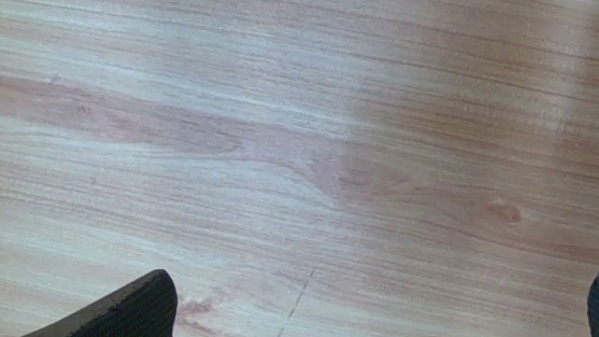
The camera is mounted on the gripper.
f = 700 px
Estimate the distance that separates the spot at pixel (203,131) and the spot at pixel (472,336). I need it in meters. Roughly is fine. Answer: Approximately 0.10 meters.
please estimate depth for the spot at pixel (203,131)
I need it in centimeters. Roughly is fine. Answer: 22 centimeters from the camera.
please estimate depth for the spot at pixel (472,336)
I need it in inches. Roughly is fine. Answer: It's roughly 8 inches from the lens.
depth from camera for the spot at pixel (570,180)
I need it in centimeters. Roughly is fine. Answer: That's 19 centimeters.
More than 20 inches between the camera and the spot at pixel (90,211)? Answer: No
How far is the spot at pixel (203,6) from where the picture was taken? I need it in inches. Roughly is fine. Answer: Close to 8 inches.
